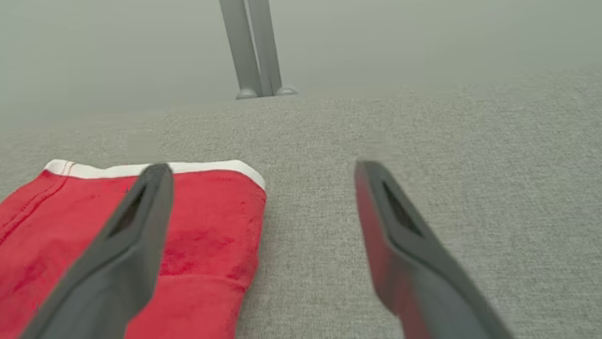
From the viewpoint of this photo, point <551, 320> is 224 millimetres away.
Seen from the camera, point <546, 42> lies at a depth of 709 millimetres.
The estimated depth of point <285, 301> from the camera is 243 millimetres.
